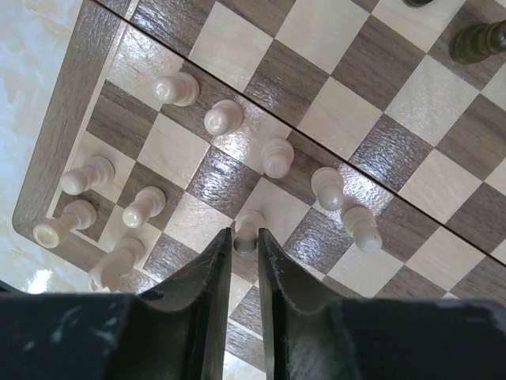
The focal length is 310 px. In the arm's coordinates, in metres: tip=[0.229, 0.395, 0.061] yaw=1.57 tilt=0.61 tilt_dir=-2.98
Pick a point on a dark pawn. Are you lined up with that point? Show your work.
Dark pawn: pixel (478, 41)
Going straight down, the gripper lands at: (245, 234)
Error right in the picture ≈ 0.091 m
Error up in the picture ≈ 0.085 m
Picture right, in the arm's axes = (cos(yaw), sin(yaw)) = (cos(1.57), sin(1.57)) = (0.001, 1.000)
Picture up, in the arm's axes = (-sin(yaw), cos(yaw)) = (-1.000, 0.001)
Move = error right × picture right + error up × picture up = 0.091 × (0.001, 1.000) + 0.085 × (-1.000, 0.001) = (-0.085, 0.091) m
Target = tip + move = (0.229, 0.395) + (-0.085, 0.091) = (0.144, 0.486) m
Distance to move = √((-0.085)² + 0.091²) = 0.125 m
Lined up (within 0.02 m)? 0.125 ≥ 0.02, so no
